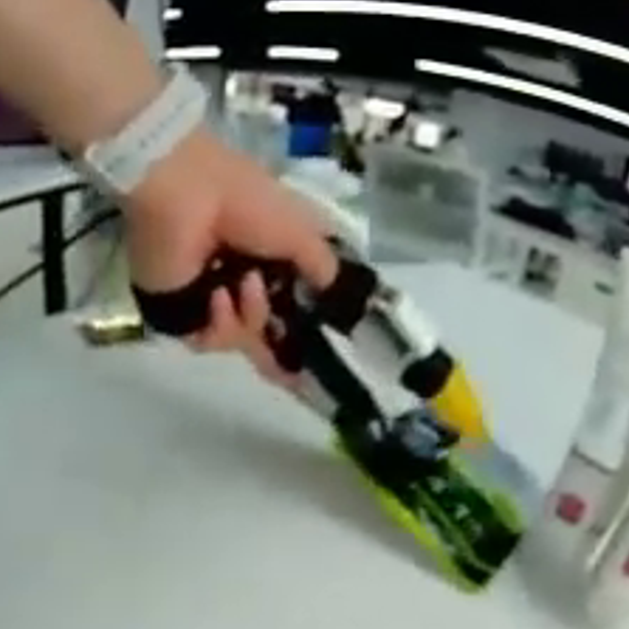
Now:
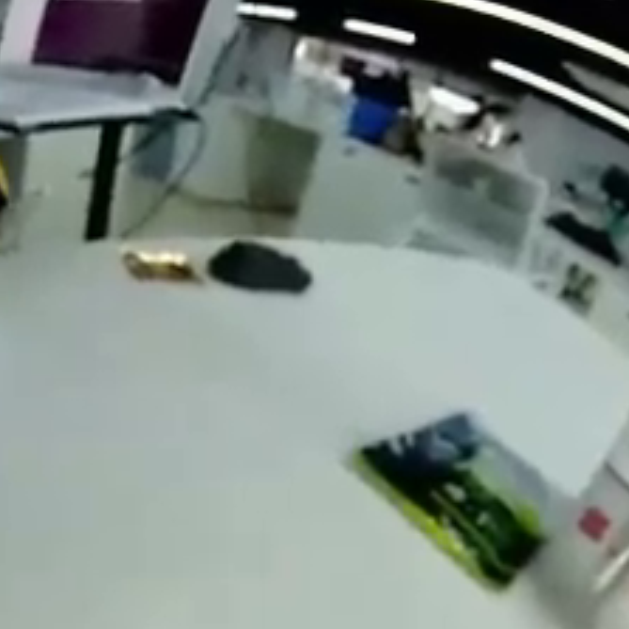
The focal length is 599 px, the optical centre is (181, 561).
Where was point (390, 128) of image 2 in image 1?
[327, 147]
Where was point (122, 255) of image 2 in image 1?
[77, 325]
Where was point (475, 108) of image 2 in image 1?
[402, 110]
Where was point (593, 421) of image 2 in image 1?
[566, 403]
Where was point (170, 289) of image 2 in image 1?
[128, 350]
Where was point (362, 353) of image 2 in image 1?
hidden
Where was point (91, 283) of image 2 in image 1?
[52, 357]
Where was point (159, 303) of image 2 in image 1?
[119, 366]
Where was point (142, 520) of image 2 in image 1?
[122, 583]
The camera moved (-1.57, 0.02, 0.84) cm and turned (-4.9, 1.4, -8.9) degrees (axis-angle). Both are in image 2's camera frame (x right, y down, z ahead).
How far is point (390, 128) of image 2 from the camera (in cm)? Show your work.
Same point in image 1: (327, 147)
Lens distortion: too large to triangulate
Depth ≈ 215.7 cm
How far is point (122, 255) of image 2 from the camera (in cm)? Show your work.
Same point in image 1: (77, 325)
Lens distortion: too large to triangulate
Depth ≈ 49.6 cm
